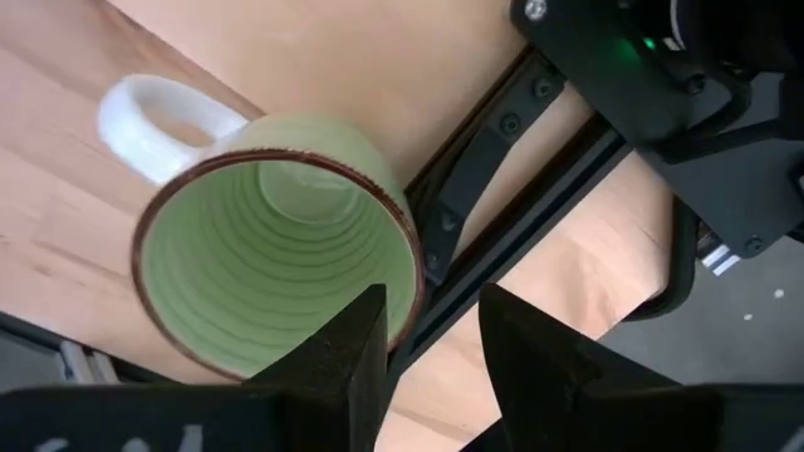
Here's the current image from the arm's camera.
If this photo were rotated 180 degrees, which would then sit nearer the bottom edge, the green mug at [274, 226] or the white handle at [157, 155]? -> The white handle.
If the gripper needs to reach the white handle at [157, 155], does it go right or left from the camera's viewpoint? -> Left.
